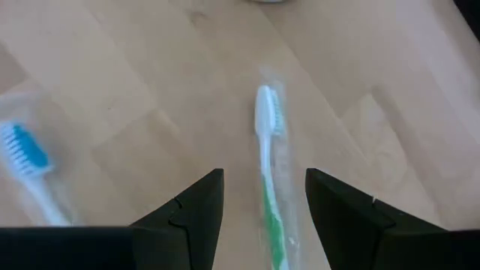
Query: How far ahead along the tool axis is the wrapped green-handled toothbrush at (268, 162) from the TCP in mm?
Result: 47 millimetres.
Query: How big is the gap between the gripper tips and the blue-bristled toothbrush at (27, 162) in mm?
Result: 120 millimetres.
Query: The wrapped green-handled toothbrush at (268, 162) sideways from the fingers: how far in mm?
Result: 7 millimetres right.
